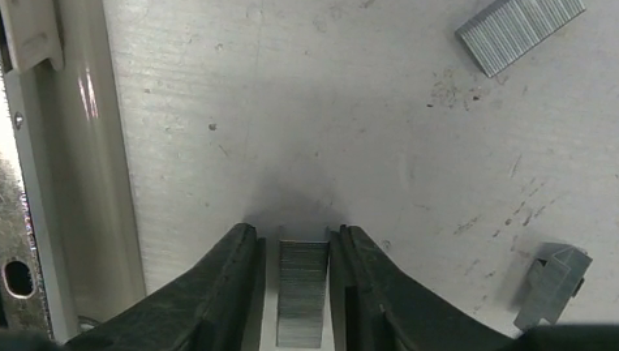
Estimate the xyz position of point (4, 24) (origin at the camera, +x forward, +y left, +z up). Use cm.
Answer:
(9.9, 5.4, 2.7)

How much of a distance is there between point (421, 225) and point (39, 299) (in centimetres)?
9.4

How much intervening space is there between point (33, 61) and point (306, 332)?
99 mm

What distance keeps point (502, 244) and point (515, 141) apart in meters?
0.030

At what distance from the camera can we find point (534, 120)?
0.139 m

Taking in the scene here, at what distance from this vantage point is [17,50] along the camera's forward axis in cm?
10.1

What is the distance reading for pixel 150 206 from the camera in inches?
5.78

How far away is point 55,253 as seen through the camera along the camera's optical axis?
0.408 ft

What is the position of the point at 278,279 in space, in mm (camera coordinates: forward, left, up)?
(157, 9, -29)

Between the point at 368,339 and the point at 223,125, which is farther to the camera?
the point at 223,125

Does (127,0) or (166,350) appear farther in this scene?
(127,0)

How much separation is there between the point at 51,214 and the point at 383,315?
7.8cm

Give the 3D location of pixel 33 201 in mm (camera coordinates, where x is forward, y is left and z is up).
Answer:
(116, 57, -5)

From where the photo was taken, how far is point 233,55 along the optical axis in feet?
0.426

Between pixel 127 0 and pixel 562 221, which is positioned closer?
pixel 127 0

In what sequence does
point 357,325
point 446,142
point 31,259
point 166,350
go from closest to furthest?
point 166,350 < point 357,325 < point 31,259 < point 446,142

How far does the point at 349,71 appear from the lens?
0.132m

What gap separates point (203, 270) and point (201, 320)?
2.5 centimetres

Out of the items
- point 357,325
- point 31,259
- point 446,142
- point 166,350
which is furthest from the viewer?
point 446,142

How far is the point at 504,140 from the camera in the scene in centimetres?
14.1

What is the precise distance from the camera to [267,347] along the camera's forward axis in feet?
0.552

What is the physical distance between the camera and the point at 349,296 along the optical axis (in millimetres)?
104
